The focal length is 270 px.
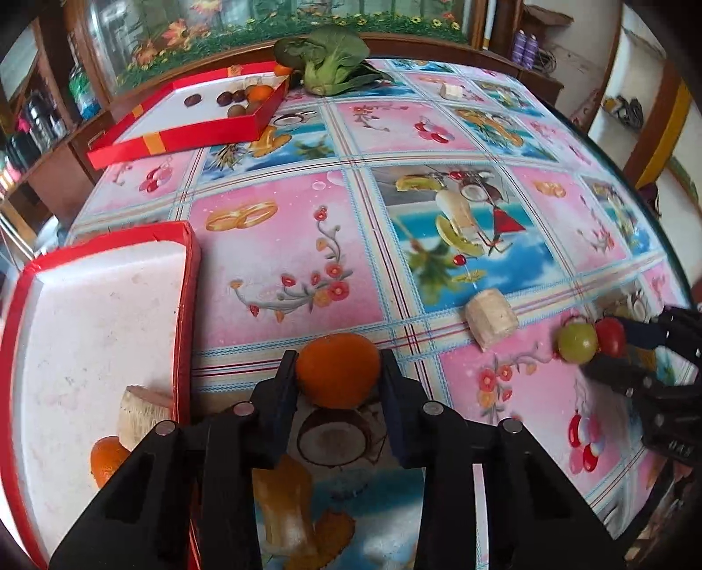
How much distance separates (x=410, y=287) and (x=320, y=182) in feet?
0.346

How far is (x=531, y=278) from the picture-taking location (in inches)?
5.83

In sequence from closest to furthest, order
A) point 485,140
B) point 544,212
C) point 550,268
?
point 550,268, point 544,212, point 485,140

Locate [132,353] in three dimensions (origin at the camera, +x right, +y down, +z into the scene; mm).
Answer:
(-121, 39, 122)

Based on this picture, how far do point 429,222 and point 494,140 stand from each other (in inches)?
7.11

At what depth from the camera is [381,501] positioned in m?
0.092

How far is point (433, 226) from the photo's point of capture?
0.169 meters

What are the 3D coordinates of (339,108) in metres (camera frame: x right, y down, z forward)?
(0.002, -0.209, 0.265)

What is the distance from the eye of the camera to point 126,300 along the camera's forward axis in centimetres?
13.9

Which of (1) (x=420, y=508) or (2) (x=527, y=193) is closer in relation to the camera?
(1) (x=420, y=508)

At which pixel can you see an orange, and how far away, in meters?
[337,369], 0.099 meters

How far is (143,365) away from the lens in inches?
4.71

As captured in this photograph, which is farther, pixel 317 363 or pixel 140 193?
pixel 140 193

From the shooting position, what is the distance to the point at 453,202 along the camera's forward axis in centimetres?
18.1

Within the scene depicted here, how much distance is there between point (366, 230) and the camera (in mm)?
168

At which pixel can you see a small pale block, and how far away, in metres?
[451, 91], 0.282 metres

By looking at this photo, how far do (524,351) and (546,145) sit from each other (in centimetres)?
32.2

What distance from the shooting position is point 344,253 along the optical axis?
0.160 meters

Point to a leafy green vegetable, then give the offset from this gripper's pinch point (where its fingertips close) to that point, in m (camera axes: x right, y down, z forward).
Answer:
[329, 62], offset (-0.010, -0.312, 0.117)

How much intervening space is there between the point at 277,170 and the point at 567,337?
0.237m
